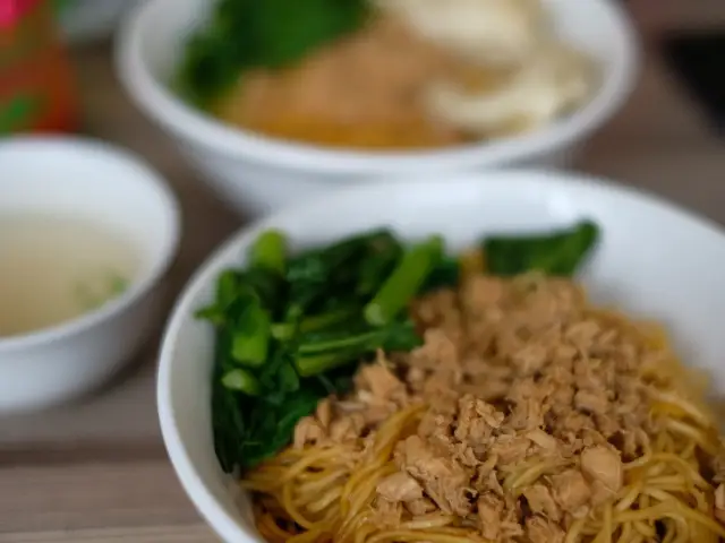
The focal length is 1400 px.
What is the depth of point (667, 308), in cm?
47.2
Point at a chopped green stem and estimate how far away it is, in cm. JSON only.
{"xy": [404, 282], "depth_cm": 45.6}
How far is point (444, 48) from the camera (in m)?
0.587
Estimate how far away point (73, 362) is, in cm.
44.5
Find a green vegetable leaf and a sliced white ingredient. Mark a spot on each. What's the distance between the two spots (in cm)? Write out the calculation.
Green vegetable leaf: pixel (542, 251), depth ≈ 48.4 cm
Sliced white ingredient: pixel (518, 94), depth ≈ 53.8 cm
Gap across the image ≈ 6.1 cm
Depth gap = 53.8 - 48.4 = 5.4 cm
Total distance = sqrt(gap across the image^2 + depth gap^2) = sqrt(6.1^2 + 5.4^2) = 8.1 cm
